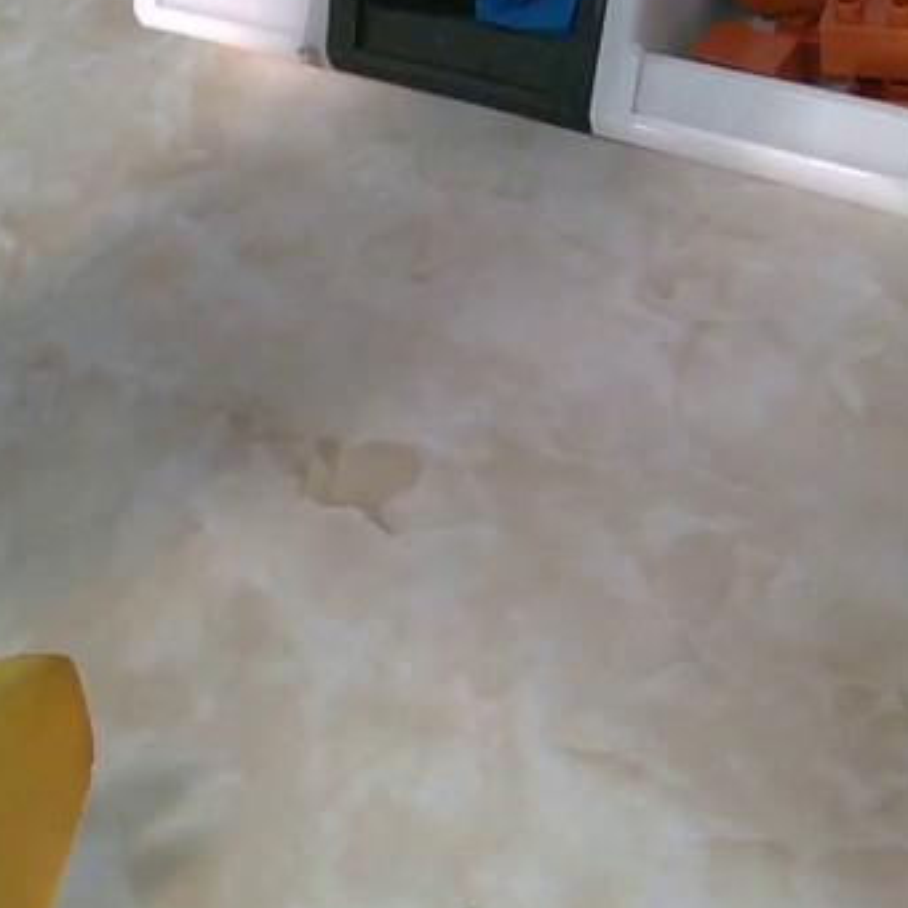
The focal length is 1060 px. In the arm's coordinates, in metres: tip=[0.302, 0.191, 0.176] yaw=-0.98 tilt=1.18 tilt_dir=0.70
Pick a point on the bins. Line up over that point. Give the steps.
Bins: at (807, 142)
Going straight down, the gripper lands: below the image
Error right in the image ~ 0.050 m
Error up in the image ~ 0.201 m
Image right, in the arm's axes = (cos(yaw), sin(yaw)) = (cos(-0.98), sin(-0.98)) = (0.557, -0.830)
Image up, in the arm's axes = (-sin(yaw), cos(yaw)) = (0.830, 0.557)
Move = error right * image right + error up * image up = 0.050 * (0.557, -0.830) + 0.201 * (0.830, 0.557) = (0.195, 0.070) m
New position = tip + move = (0.302, 0.191) + (0.195, 0.070) = (0.497, 0.261) m
Distance to move = sqrt(0.195**2 + 0.070**2) = 0.207 m
Lined up before the move (within 0.02 m)? 0.207 >= 0.02, so no
